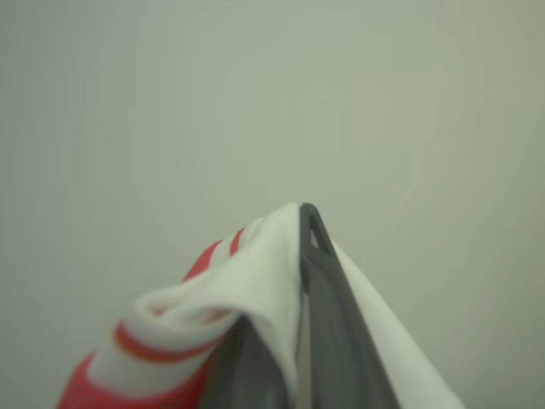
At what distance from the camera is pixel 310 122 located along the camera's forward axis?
2.080ft

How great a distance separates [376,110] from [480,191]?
321 millimetres

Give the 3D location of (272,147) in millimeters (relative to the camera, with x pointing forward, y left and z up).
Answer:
(634, -4, 127)

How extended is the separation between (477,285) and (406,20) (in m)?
0.618

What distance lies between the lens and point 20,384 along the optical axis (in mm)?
621

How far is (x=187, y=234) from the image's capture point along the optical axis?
0.637 m

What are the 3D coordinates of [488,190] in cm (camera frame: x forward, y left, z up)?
(65.0, -52.3, 3.7)

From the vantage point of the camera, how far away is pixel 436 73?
0.623 metres

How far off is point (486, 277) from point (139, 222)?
84.4 centimetres

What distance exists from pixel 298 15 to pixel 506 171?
59.4 cm

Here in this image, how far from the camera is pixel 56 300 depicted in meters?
0.628

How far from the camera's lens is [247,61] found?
24.74 inches

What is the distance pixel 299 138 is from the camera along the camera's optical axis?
63.4 centimetres

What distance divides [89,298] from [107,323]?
0.069 meters

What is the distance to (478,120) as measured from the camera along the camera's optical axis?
2.110 ft

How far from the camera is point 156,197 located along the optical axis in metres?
0.634

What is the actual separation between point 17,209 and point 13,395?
1.414 feet

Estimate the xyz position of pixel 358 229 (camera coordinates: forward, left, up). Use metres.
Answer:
(0.639, -0.201, -0.057)
